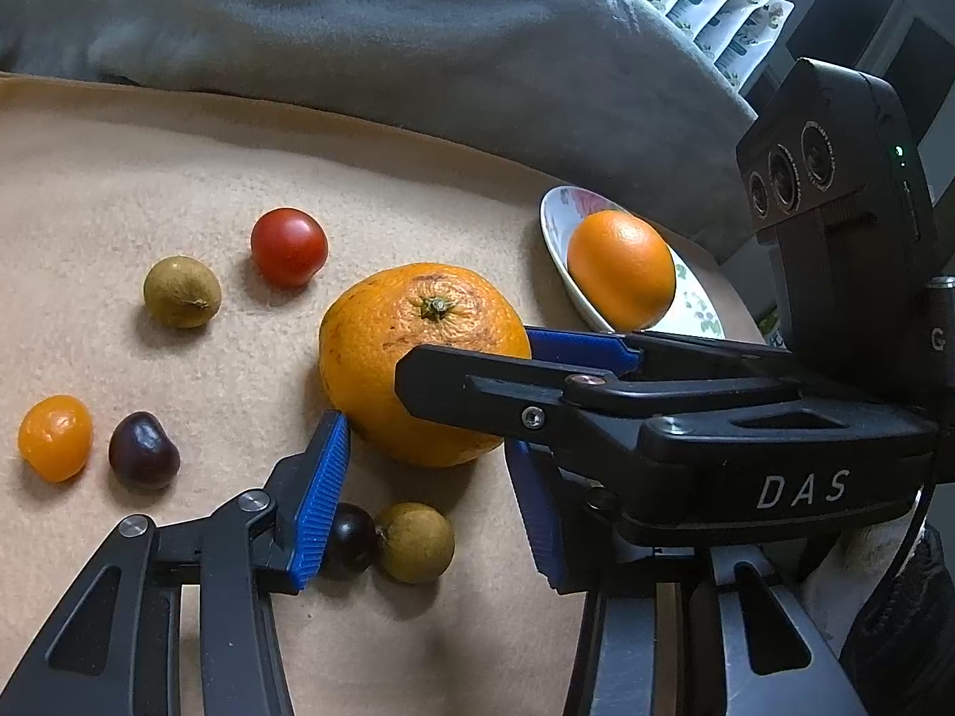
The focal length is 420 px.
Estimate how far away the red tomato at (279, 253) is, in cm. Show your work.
Actual size ≈ 3.0 cm
Edge pixels: (261, 272), (314, 219)
Apparent size = √((314 − 261)² + (272 − 219)²) = 75 px
Distance = focal length × actual size / apparent size = 420 × 3.0 / 75 = 16.8 cm
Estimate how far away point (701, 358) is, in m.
0.121
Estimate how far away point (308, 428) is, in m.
0.138
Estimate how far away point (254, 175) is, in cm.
20.0
